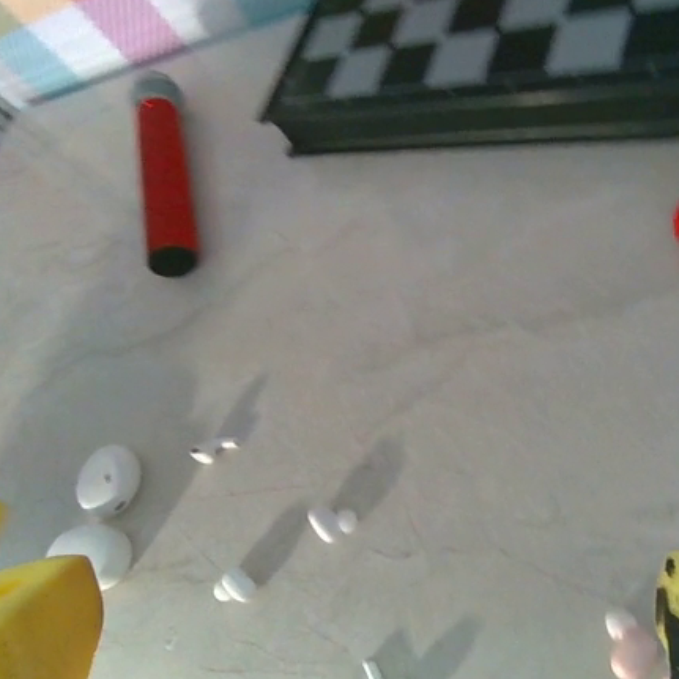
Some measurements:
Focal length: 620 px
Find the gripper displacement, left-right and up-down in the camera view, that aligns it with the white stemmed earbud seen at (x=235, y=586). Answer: 0.075 meters to the left and 0.197 meters down
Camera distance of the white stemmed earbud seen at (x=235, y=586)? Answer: 0.345 meters
